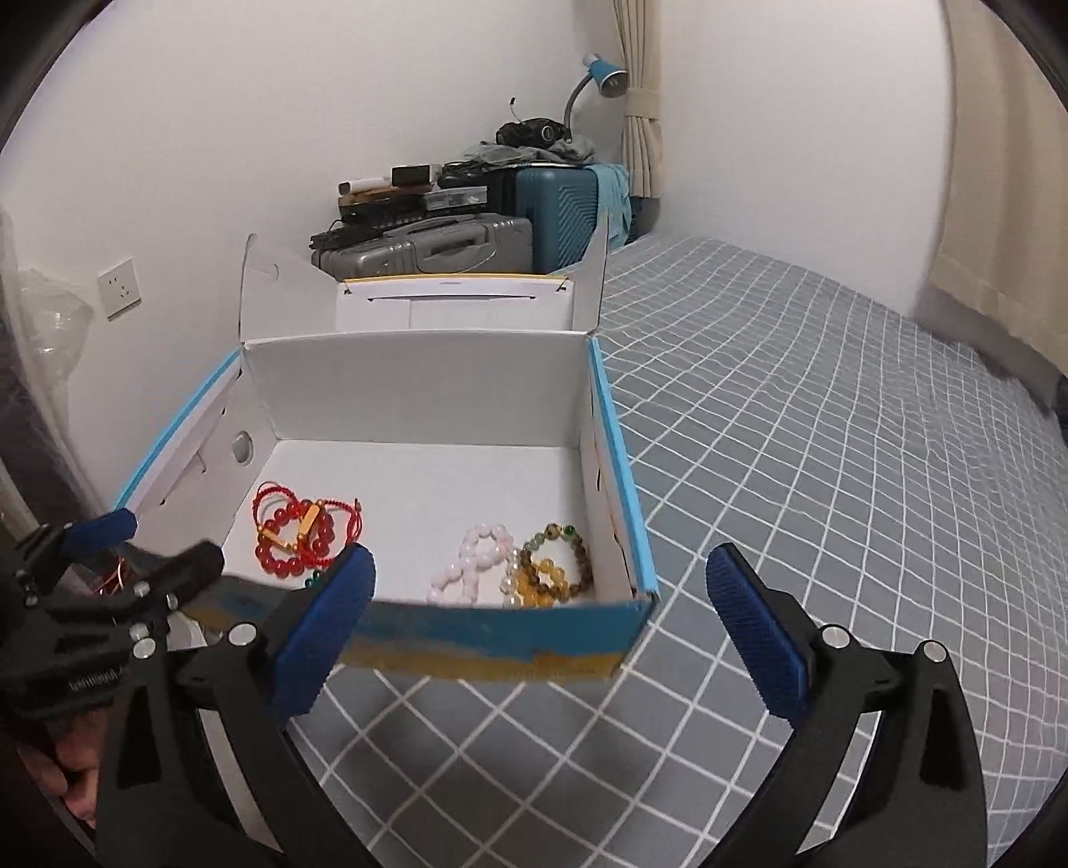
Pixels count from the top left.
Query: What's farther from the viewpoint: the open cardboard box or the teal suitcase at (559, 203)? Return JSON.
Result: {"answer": "teal suitcase"}
